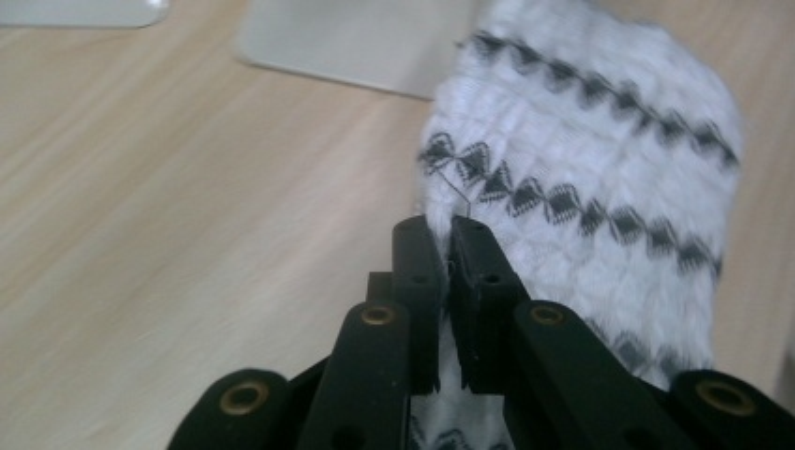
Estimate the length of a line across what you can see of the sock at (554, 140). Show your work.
Physical span ≈ 9.6 cm
Edge pixels: (452, 75), (722, 249)
Span in the image = √((722 − 452)² + (249 − 75)²) = 321 px
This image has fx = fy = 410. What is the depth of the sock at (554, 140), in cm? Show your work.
Depth = focal length × physical span ÷ span in the image = 410 × 9.6 ÷ 321 = 12.3 cm
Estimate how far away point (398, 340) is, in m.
0.06
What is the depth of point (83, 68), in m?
0.14
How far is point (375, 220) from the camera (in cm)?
13.0
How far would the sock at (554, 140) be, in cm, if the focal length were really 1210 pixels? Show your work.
Depth = focal length × physical span ÷ span in the image = 1210 × 9.6 ÷ 321 = 36.2 cm
